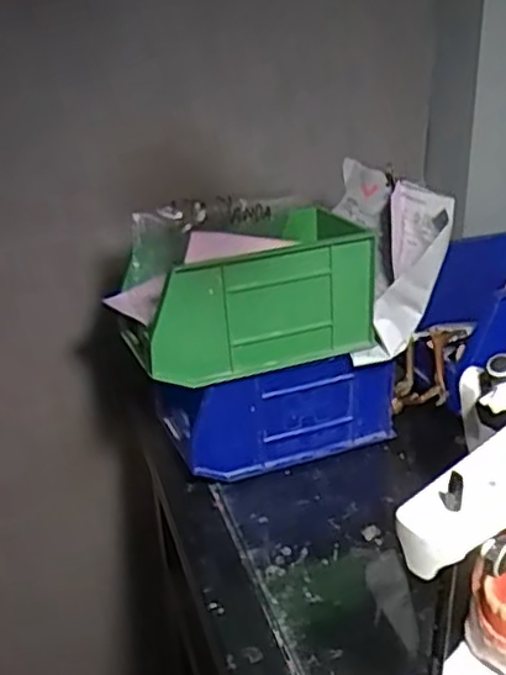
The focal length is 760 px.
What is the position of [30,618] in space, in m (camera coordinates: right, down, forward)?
(-0.269, 0.339, 0.895)

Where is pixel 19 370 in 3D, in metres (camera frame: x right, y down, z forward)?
(-0.226, 0.033, 0.735)

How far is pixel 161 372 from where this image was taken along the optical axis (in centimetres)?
48.8

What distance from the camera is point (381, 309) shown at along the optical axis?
52.4 centimetres

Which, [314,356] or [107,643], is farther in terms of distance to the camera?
[107,643]

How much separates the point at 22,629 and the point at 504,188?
2.414 ft

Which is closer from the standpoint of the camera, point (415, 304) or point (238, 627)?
point (238, 627)

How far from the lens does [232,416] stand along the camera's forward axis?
0.53 m

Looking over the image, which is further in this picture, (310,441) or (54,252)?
(54,252)

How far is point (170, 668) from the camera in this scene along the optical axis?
0.94 m

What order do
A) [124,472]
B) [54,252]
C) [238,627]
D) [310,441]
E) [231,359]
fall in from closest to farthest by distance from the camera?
[238,627] < [231,359] < [310,441] < [54,252] < [124,472]

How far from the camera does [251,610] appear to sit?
0.44 meters

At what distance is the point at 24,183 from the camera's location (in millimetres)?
603

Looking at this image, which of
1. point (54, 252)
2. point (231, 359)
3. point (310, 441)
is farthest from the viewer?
point (54, 252)

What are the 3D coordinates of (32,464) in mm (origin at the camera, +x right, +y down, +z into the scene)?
(-239, 138, 819)

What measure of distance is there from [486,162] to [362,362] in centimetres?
28.9

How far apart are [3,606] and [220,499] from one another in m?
0.48

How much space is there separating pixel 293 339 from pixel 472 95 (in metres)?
0.32

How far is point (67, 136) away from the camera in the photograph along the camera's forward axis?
52.9cm

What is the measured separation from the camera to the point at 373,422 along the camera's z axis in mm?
584

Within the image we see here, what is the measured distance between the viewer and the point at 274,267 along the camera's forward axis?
0.50m

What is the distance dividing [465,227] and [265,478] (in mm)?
334

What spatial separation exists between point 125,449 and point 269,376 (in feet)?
1.13
